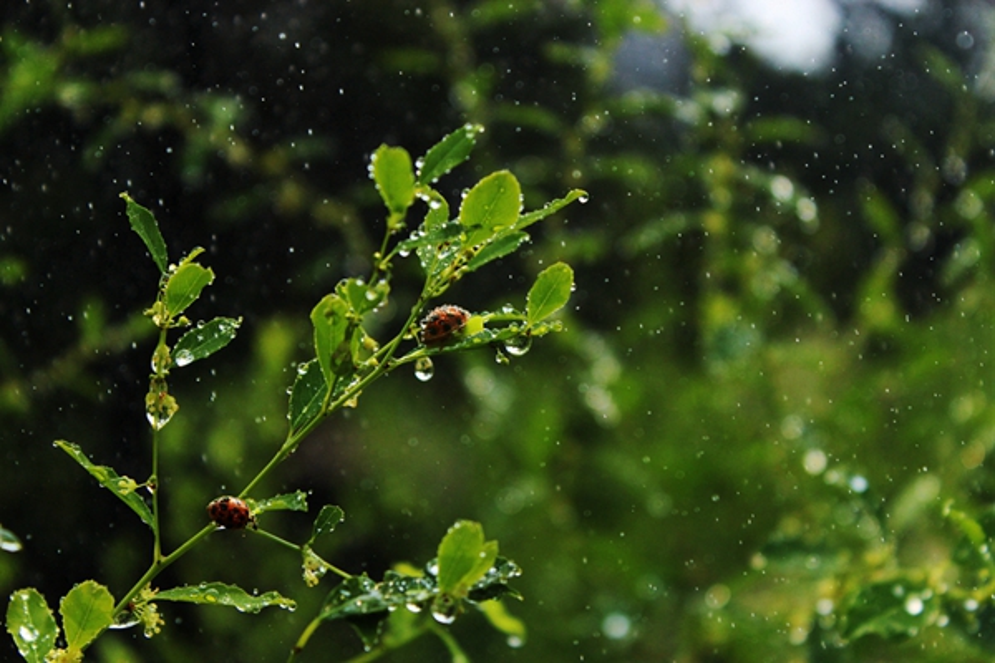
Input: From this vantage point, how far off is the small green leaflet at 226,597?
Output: 24 centimetres
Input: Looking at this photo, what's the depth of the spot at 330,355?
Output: 23 centimetres
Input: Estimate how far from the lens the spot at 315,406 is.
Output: 25 centimetres
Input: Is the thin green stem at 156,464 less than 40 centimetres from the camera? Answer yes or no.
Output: yes
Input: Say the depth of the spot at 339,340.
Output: 23 centimetres
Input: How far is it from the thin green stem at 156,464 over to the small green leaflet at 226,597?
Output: 3 centimetres
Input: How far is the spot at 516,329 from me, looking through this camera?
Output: 24 centimetres
